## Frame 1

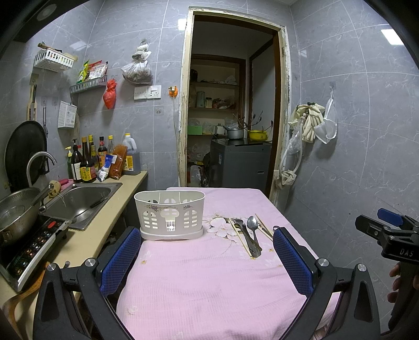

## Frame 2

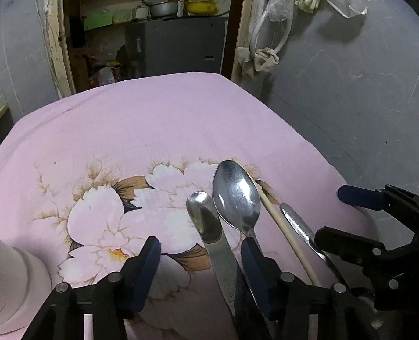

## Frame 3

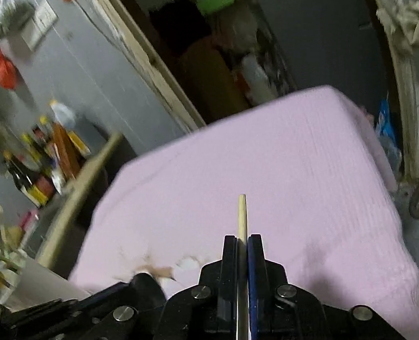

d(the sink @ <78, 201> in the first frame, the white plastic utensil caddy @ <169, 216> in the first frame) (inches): 27.4
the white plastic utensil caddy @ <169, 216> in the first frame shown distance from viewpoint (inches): 15.5
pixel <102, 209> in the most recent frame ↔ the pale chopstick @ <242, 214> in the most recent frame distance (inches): 15.2
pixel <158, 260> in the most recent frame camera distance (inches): 10.6
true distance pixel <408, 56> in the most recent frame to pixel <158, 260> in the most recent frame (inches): 31.0
